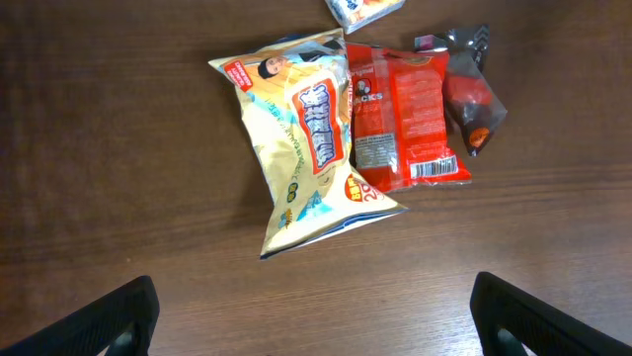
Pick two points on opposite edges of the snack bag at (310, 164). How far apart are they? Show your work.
Physical size: about 17.9 cm
Edge pixels: (270, 46), (333, 233)
Size in the image = sqrt((333 - 270)^2 + (233 - 46)^2) = 197 px
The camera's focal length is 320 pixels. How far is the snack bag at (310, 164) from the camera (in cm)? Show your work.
Depth = focal length * physical size / size in the image = 320 * 17.9 / 197 = 29.1 cm
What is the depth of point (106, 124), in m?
0.315
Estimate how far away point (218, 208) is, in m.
0.319
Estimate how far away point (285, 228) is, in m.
0.276
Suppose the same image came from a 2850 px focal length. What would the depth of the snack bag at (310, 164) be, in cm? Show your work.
Depth = focal length * physical size / size in the image = 2850 * 17.9 / 197 = 259.0 cm
